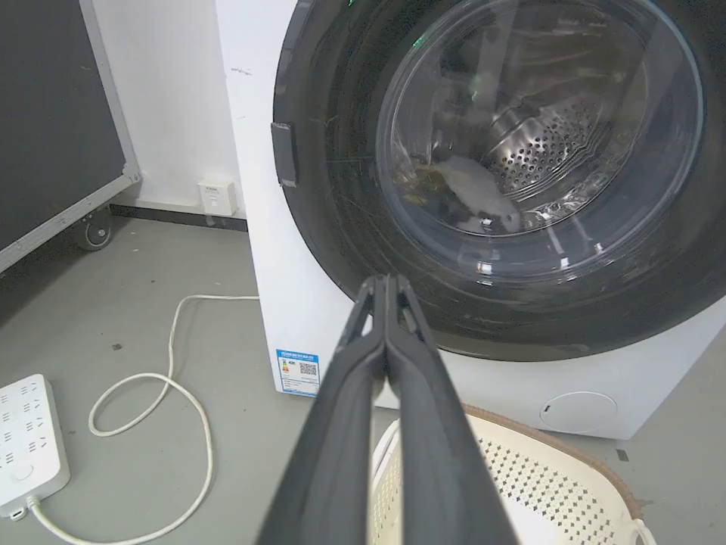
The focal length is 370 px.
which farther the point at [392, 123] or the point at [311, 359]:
The point at [311, 359]
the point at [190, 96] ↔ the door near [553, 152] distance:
915 mm
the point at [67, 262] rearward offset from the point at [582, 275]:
644 mm
